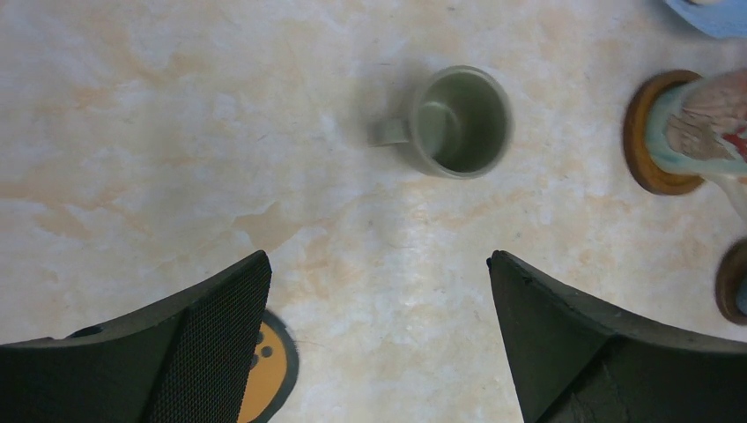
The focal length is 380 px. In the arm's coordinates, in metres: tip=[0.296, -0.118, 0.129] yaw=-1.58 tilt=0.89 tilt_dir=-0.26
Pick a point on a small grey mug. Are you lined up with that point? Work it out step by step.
Small grey mug: at (454, 132)
Where the gripper would land if it went straight down: (329, 236)
Error right in the image ≈ 0.087 m
Error up in the image ≈ 0.073 m
Image right, in the arm's axes = (cos(yaw), sin(yaw)) = (cos(-1.58), sin(-1.58)) = (-0.009, -1.000)
Image up, in the arm's axes = (-sin(yaw), cos(yaw)) = (1.000, -0.009)
Move = error right × image right + error up × image up = 0.087 × (-0.009, -1.000) + 0.073 × (1.000, -0.009) = (0.072, -0.088) m
New position = tip + move = (0.296, -0.118) + (0.072, -0.088) = (0.368, -0.206) m
Length of the move = √(0.072² + (-0.088)²) = 0.114 m
Lined up (within 0.02 m)? 0.114 ≥ 0.02, so no
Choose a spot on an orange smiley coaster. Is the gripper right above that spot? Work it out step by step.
Orange smiley coaster: at (273, 374)
Where the gripper would land if it went straight down: (329, 236)
Error right in the image ≈ -0.037 m
Error up in the image ≈ -0.091 m
Image right, in the arm's axes = (cos(yaw), sin(yaw)) = (cos(-1.58), sin(-1.58)) = (-0.009, -1.000)
Image up, in the arm's axes = (-sin(yaw), cos(yaw)) = (1.000, -0.009)
Move = error right × image right + error up × image up = -0.037 × (-0.009, -1.000) + (-0.091) × (1.000, -0.009) = (-0.091, 0.038) m
New position = tip + move = (0.296, -0.118) + (-0.091, 0.038) = (0.205, -0.080) m
Length of the move = √((-0.091)² + 0.038²) = 0.099 m
Lined up (within 0.02 m)? 0.099 ≥ 0.02, so no
